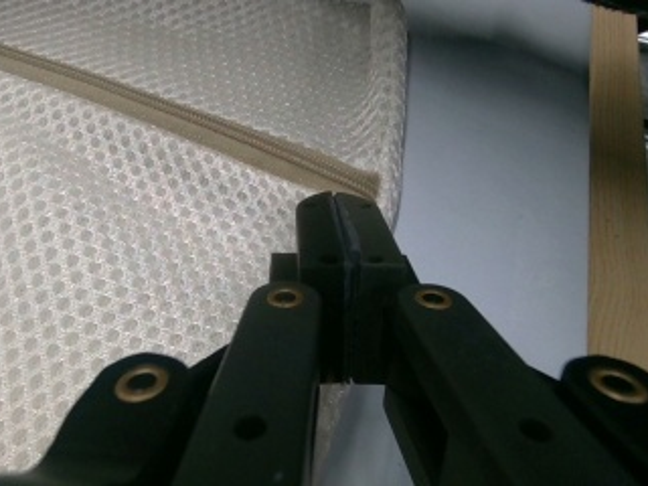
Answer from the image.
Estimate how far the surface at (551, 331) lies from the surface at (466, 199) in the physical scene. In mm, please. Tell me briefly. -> Measured in 3D, the distance from the surface at (466, 199) to the surface at (551, 331) is 40 millimeters.
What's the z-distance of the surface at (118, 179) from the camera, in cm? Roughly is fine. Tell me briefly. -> The z-distance from the camera to the surface at (118, 179) is 10 centimeters.
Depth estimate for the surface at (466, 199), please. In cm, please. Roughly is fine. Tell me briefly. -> The surface at (466, 199) appears at a camera distance of 13 centimeters.
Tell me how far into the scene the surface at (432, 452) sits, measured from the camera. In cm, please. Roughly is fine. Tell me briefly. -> The distance between the lens and the surface at (432, 452) is 7 centimeters.
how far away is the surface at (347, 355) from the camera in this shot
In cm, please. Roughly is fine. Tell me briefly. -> In camera coordinates, the surface at (347, 355) has a depth of 8 centimeters.
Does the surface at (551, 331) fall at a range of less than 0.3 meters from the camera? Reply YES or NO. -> YES
